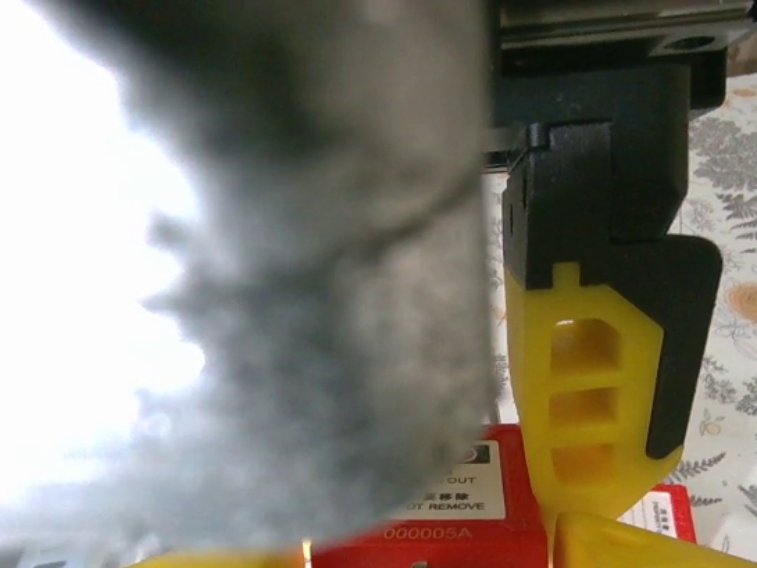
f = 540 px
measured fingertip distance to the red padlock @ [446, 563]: 1 cm
